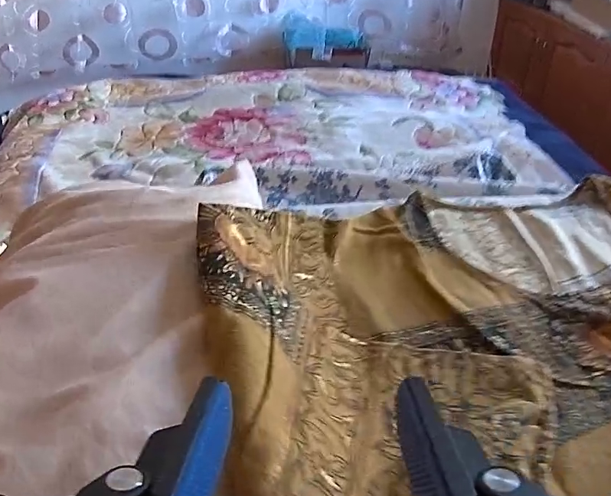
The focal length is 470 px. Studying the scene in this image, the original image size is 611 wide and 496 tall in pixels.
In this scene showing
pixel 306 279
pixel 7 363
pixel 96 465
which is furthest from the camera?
pixel 306 279

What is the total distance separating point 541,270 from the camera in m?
0.288

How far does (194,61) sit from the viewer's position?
6.116 feet

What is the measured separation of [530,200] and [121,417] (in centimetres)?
33.1

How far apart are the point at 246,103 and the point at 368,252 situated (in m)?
0.949

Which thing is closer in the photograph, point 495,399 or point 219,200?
point 495,399

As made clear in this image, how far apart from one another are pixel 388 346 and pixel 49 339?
157 millimetres

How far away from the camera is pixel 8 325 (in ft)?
0.573

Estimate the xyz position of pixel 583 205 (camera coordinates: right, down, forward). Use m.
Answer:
(0.238, -0.040, 0.356)

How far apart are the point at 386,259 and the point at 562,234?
0.496ft

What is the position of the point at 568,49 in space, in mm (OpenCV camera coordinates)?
(1081, -842, 1625)

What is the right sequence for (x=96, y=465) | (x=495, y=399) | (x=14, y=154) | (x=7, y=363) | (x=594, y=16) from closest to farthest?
(x=96, y=465) → (x=7, y=363) → (x=495, y=399) → (x=14, y=154) → (x=594, y=16)

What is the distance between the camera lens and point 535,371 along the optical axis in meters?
0.217

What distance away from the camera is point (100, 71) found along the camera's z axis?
177.8cm

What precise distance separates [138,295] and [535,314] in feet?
0.710

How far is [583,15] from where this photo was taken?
1.526 meters

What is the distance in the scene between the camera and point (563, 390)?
21.4 centimetres

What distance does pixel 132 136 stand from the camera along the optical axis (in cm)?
98.8

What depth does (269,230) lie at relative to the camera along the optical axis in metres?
0.243

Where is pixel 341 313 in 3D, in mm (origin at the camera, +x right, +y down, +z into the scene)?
(19, 34, 244)

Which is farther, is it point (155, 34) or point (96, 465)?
point (155, 34)

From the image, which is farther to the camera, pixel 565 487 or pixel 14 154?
pixel 14 154

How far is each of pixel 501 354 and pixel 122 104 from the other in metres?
1.114
